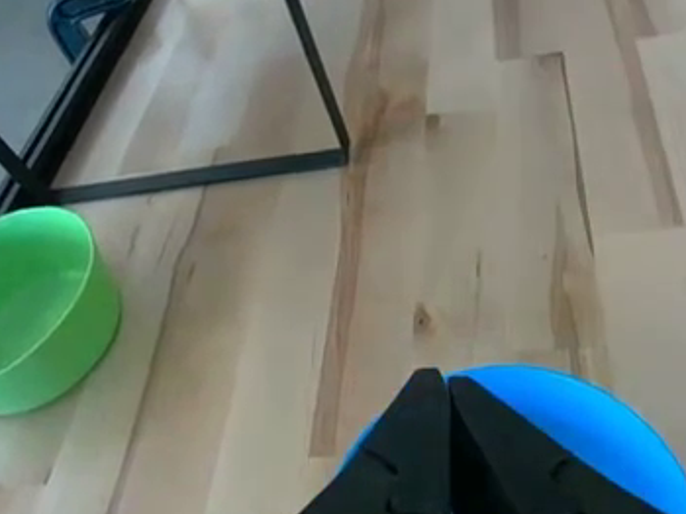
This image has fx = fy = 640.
how much further forward from the gripper tips to the green bowl at pixel (x=4, y=314)
No need to be exact.
248 millimetres

my fingertips and the blue mini bowl at pixel (x=579, y=414), less than 160 millimetres apart?
yes

lateral offset of the green bowl at pixel (x=4, y=314) from the gripper fingers? No need to be exact.
left by 242 millimetres

